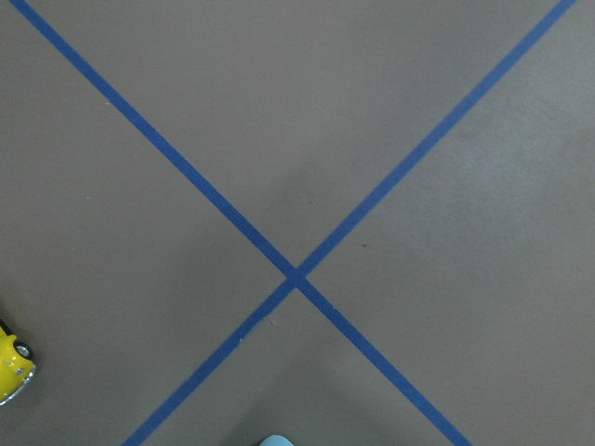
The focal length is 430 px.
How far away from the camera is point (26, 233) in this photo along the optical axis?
0.344 meters

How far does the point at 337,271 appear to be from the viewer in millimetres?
343

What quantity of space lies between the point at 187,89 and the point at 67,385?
0.830 ft

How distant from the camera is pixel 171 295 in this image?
34.0cm

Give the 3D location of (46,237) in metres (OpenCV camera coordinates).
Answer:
(-0.200, 0.012, 0.344)

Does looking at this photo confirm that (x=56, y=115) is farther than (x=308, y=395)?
Yes

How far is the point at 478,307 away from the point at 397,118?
0.166 meters

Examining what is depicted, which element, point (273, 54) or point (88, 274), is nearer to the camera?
point (88, 274)

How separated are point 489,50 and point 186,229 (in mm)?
296

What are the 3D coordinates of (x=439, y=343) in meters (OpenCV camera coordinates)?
(0.112, 0.095, 0.337)

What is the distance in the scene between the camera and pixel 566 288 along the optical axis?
0.344 meters

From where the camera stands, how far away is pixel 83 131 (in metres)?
0.355

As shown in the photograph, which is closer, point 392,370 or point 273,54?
point 392,370

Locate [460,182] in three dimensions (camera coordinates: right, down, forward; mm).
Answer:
(135, -33, 353)

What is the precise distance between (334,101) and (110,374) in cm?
28.2

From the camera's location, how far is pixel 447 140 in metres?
0.357

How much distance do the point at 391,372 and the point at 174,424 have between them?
6.73 inches

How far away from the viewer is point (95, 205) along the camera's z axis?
34.8 cm

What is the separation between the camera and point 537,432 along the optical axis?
33.0 centimetres

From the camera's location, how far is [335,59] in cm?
36.4

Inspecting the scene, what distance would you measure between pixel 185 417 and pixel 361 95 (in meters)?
0.293
